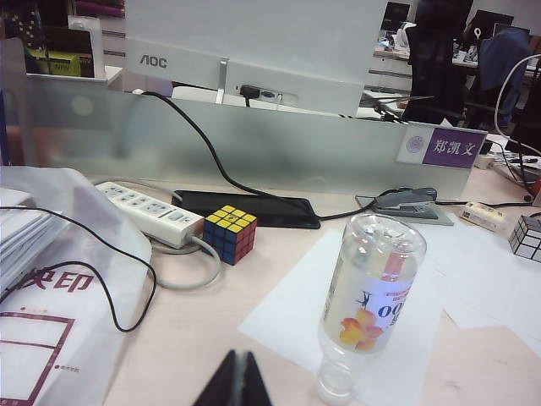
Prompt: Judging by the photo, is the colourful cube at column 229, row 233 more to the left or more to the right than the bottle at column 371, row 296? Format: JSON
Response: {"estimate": "left"}

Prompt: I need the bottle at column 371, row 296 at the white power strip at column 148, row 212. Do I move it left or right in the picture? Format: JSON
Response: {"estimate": "left"}

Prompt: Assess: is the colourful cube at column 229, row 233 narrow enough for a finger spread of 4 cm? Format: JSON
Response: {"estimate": false}

